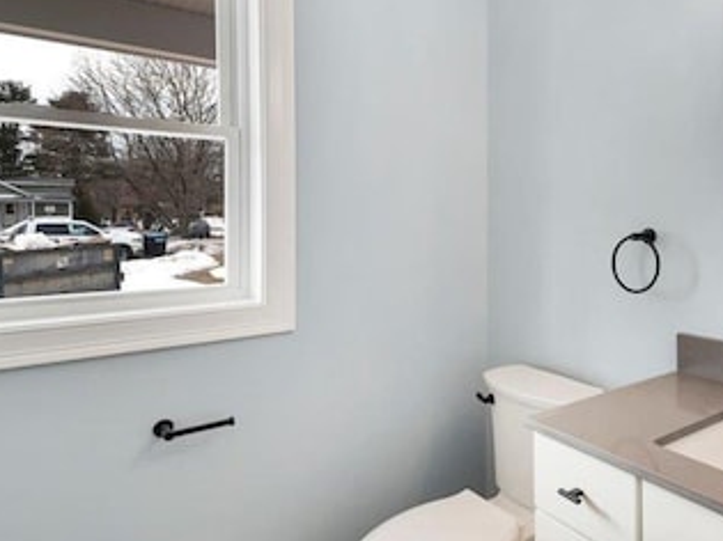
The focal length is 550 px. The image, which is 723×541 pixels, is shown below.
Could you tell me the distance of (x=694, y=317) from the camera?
1.32 metres

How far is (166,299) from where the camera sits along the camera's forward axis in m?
1.75

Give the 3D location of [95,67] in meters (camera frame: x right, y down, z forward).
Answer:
(-0.68, -0.56, 1.69)

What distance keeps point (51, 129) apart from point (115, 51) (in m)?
0.28

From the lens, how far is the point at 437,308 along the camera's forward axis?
2.03 m

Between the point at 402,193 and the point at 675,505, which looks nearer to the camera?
the point at 675,505

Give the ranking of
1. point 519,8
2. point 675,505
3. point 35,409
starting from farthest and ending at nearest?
point 519,8 > point 35,409 > point 675,505

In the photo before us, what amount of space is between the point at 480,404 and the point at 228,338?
99 cm

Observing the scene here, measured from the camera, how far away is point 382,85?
1.87 m

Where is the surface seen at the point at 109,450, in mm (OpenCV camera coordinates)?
(-585, 435, 1628)

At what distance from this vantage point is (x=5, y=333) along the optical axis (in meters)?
1.52

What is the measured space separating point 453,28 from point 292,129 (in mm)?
751

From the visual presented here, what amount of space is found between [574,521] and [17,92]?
1.66 meters

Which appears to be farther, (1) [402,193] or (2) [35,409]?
(1) [402,193]

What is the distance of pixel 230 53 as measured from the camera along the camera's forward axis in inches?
70.2

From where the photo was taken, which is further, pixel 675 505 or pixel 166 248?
pixel 166 248

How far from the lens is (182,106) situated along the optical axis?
5.80 feet

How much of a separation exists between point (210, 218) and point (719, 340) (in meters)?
1.49

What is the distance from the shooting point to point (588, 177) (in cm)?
162

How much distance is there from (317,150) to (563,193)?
802 millimetres

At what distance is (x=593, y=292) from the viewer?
1.64 metres

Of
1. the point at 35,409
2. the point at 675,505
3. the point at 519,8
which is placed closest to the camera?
the point at 675,505

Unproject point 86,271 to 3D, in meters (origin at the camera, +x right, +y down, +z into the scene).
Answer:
(-0.68, -0.01, 1.70)
